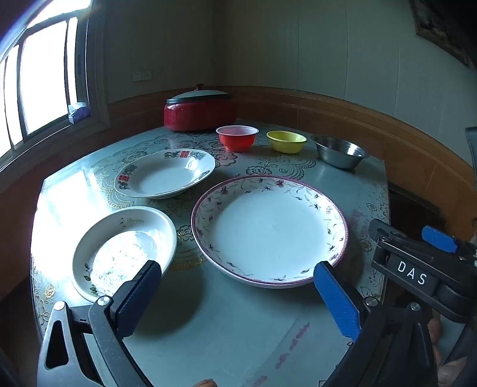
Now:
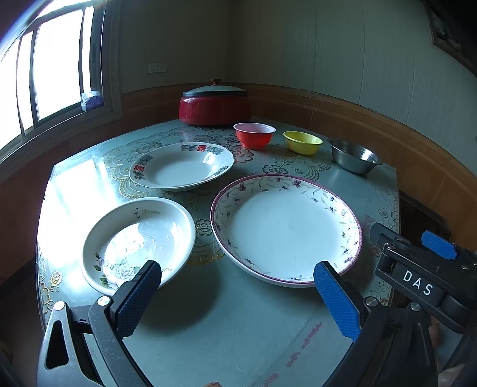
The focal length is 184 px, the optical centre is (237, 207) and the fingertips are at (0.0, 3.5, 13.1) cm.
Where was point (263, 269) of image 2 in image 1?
[245, 272]
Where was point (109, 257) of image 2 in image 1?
[98, 267]
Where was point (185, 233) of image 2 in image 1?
[167, 240]
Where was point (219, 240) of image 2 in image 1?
[199, 246]
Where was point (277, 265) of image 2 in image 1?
[260, 266]
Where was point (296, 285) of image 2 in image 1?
[281, 286]
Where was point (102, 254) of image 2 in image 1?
[90, 264]
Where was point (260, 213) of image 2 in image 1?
[242, 215]
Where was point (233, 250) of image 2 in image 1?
[215, 254]
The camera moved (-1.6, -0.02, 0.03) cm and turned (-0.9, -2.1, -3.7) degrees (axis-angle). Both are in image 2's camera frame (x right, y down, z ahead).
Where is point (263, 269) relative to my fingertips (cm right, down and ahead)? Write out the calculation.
In image 1: (245, 272)
Lens distortion: too large to triangulate
Depth by eye ≈ 18.6 cm
Right of the camera ≈ 2.8 cm
Down from the camera ≈ 6.6 cm
Offset = (right, down, depth) - fingertips = (2.8, 6.6, 18.6) - (0.0, 3.5, 13.1) = (2.8, 3.1, 5.5) cm
Would closing now pinch that exact spot? no
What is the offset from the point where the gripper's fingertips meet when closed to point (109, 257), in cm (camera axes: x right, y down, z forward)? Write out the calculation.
In image 1: (98, 267)
Lens distortion: too large to triangulate
Depth by eye ≈ 18.1 cm
Right of the camera ≈ -15.8 cm
Down from the camera ≈ 6.2 cm
Offset = (right, down, depth) - fingertips = (-15.8, 6.2, 18.1) - (0.0, 3.5, 13.1) = (-15.8, 2.7, 5.0) cm
Would closing now pinch that exact spot? no
